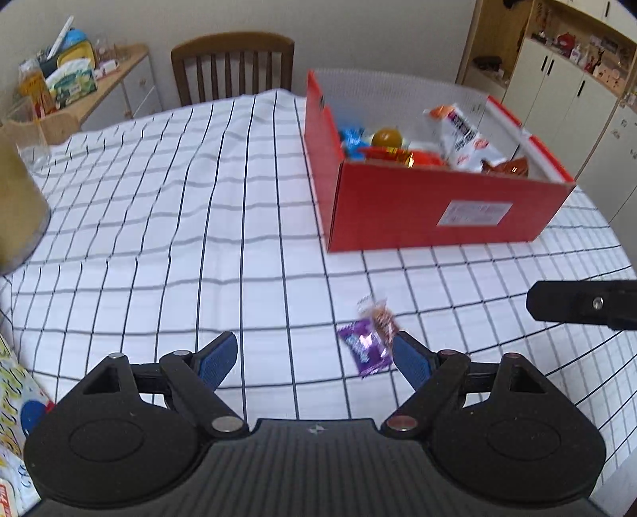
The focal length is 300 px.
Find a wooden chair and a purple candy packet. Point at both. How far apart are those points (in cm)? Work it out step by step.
Wooden chair: at (233, 41), depth ≈ 77.5 cm
Purple candy packet: at (364, 350), depth ≈ 22.3 cm
Difference across the image ≈ 88.6 cm
Depth difference = 77.5 - 22.3 = 55.2 cm
Total distance = sqrt(difference across the image^2 + depth difference^2) = sqrt(88.6^2 + 55.2^2) = 104.4 cm
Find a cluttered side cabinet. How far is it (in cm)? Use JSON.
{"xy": [118, 106], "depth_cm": 57.6}
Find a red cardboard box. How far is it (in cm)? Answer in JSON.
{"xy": [422, 207], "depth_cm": 23.5}
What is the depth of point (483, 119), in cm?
36.5
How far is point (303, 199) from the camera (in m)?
0.319
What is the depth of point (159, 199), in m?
0.309
